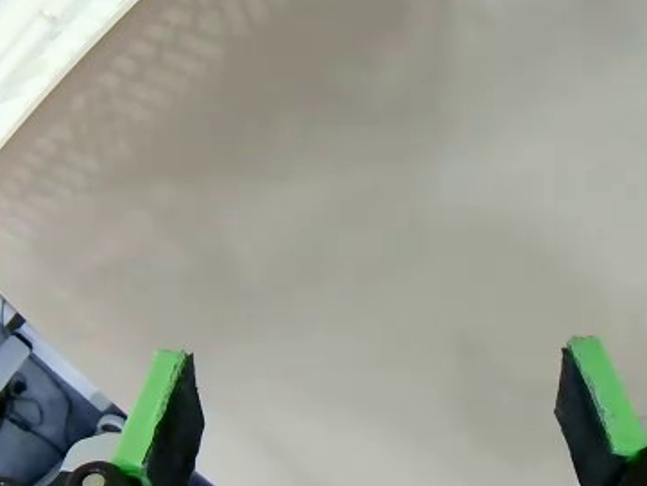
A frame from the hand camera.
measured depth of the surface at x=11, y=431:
155.8 centimeters
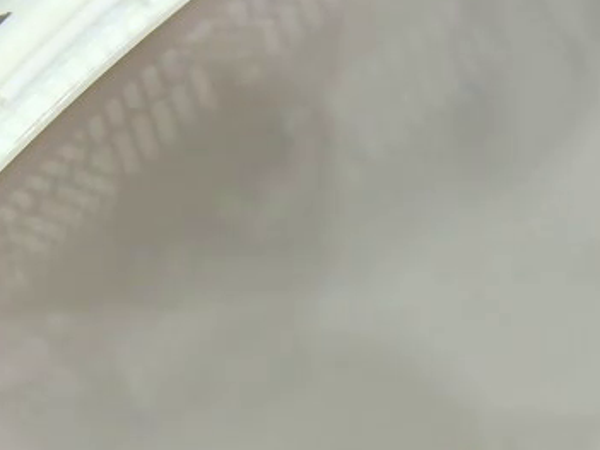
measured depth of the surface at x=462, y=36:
28.0 centimeters
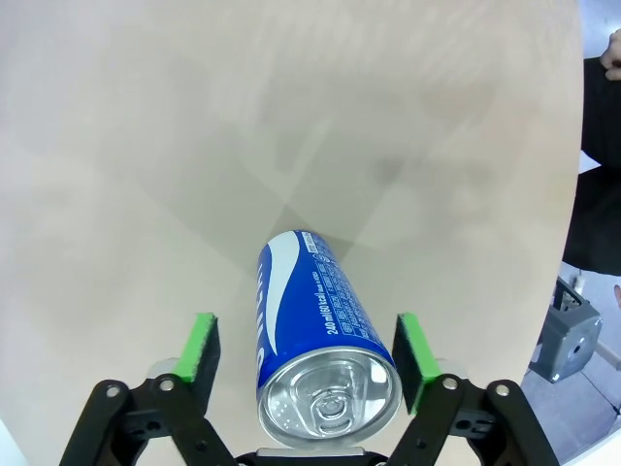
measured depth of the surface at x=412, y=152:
22.0 centimeters
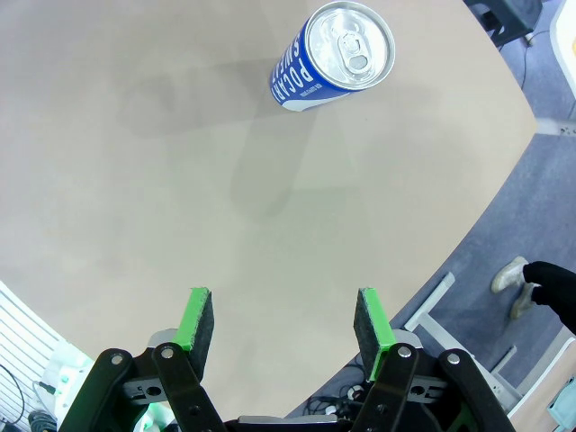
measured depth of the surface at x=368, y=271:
33.6 centimeters
